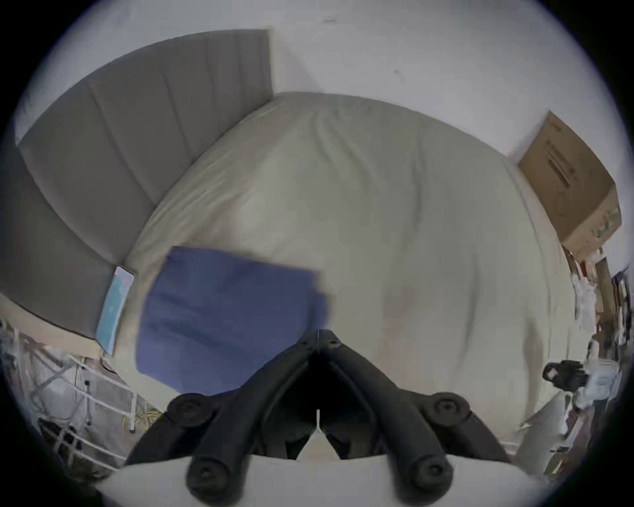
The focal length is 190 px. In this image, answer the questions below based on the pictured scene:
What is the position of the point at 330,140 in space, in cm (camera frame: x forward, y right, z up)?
(43.1, 3.3, 29.5)

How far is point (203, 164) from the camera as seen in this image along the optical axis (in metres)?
0.375

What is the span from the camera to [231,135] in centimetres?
44.7

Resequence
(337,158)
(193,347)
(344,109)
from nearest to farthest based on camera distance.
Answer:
(193,347) → (337,158) → (344,109)

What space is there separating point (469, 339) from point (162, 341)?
0.463m

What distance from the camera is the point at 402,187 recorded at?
0.358m

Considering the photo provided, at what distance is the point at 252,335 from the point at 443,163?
63.6cm

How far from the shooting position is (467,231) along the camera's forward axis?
0.318 meters

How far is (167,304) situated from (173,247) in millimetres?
102

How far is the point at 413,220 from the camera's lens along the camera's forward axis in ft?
1.036

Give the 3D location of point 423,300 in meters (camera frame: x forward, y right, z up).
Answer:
(0.245, 0.157, -0.069)

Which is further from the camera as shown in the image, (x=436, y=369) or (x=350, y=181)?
(x=350, y=181)

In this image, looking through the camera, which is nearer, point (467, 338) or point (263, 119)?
point (467, 338)

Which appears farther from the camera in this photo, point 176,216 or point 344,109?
point 344,109

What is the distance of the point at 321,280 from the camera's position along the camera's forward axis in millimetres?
254

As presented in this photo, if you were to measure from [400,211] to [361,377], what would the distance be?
0.322 metres

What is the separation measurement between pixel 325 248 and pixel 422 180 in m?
0.306

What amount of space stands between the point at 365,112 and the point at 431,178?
1.374 feet

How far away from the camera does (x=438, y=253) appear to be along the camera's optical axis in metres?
0.286

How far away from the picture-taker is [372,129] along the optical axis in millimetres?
492

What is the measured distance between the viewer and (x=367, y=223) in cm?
30.4

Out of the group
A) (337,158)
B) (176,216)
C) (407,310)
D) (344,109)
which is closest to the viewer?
(407,310)

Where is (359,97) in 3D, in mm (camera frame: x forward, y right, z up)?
(692, 207, 763)
